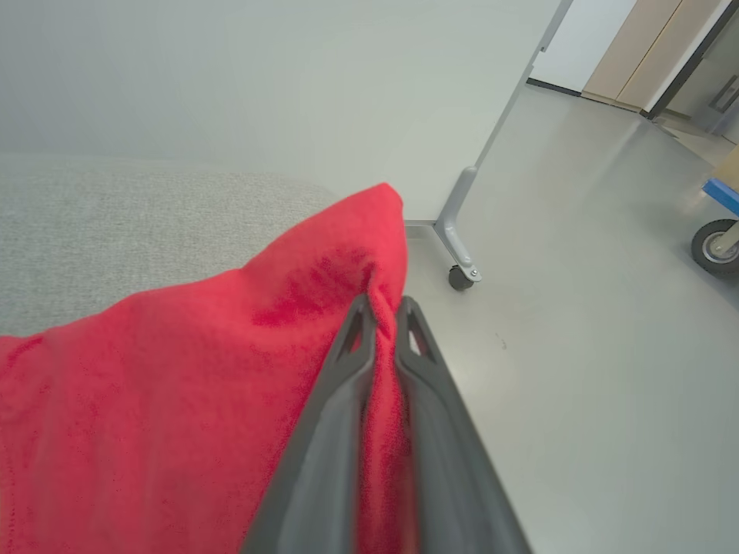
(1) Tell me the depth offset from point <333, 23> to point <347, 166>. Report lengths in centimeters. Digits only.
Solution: 19.4
